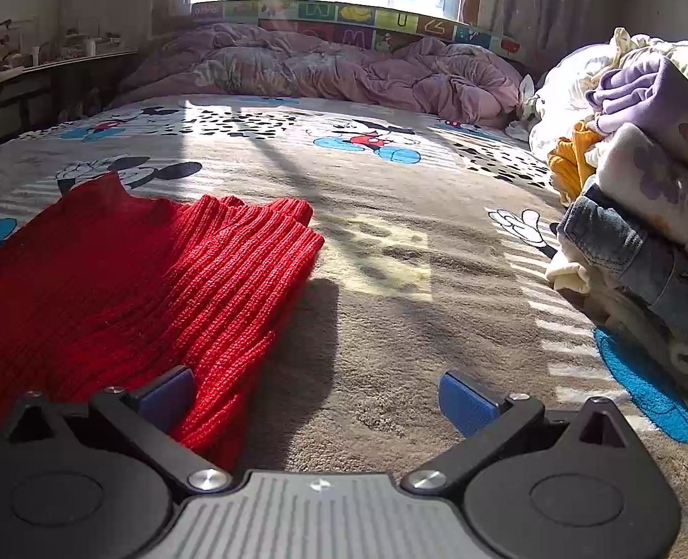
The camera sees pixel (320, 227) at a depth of 13 inches.
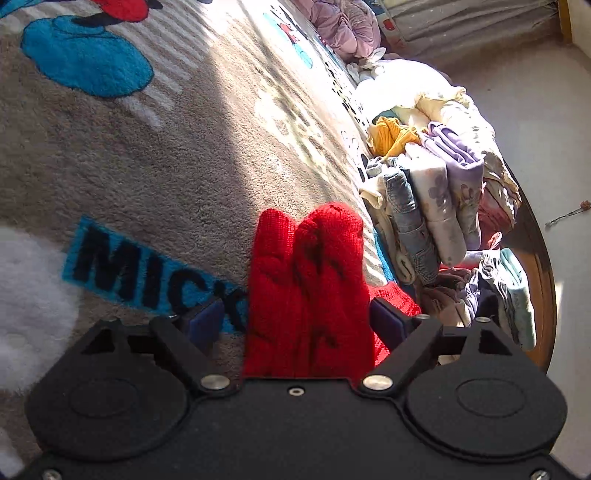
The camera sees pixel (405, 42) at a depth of 54 inches.
